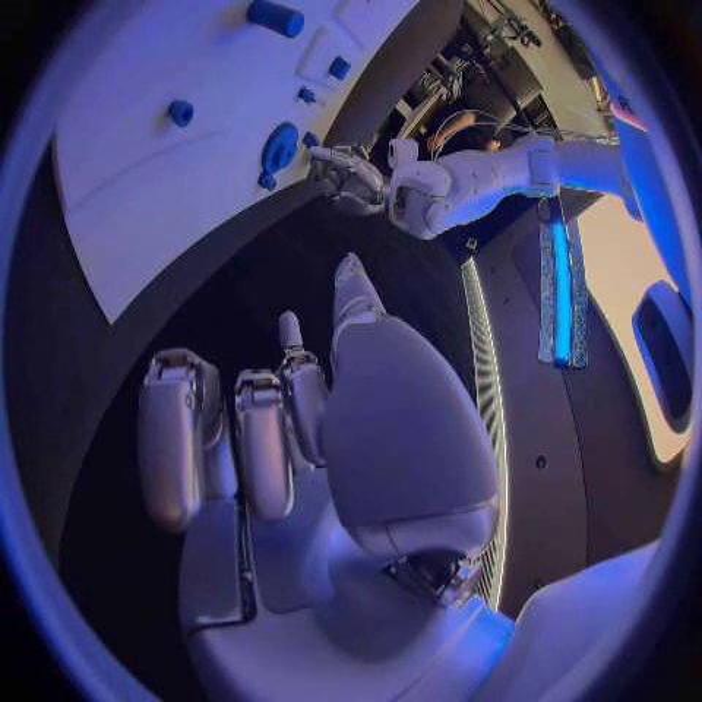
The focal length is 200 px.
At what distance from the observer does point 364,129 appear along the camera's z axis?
42.3cm

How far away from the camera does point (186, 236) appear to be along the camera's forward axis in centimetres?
16.2

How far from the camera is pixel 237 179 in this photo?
0.595ft
